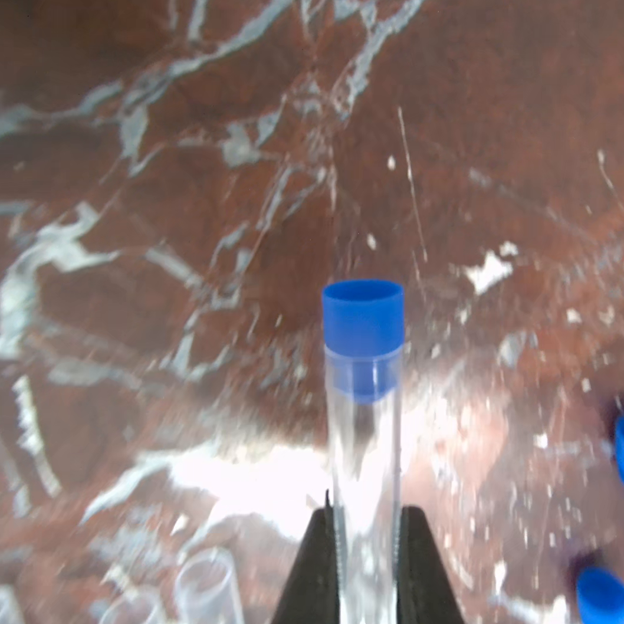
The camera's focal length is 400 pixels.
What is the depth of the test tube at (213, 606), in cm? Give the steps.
Actual size: about 1.9 cm
Edge pixels: (179, 613), (241, 602)
Size in the image = sqrt((241 - 179)^2 + (613 - 602)^2) = 63 px
Distance = focal length * actual size / size in the image = 400 * 1.9 / 63 = 12.1 cm
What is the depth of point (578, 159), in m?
0.104
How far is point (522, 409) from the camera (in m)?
0.120
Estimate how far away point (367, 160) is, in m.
0.097
